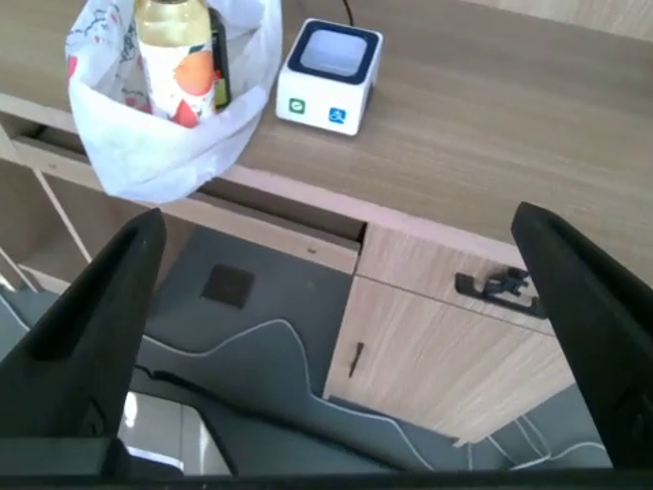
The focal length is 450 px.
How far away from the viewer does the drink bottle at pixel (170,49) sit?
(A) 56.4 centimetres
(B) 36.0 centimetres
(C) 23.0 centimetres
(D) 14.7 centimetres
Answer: B
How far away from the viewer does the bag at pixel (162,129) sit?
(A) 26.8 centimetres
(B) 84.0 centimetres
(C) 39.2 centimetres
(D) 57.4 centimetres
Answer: C
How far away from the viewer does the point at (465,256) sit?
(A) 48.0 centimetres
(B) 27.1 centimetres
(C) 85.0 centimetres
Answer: A
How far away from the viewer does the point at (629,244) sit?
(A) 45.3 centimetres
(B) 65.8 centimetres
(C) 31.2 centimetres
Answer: A
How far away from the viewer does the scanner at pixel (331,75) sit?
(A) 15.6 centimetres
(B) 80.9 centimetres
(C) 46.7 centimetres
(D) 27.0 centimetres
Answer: C
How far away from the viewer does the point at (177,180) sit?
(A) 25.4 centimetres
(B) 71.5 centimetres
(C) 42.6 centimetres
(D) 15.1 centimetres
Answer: C
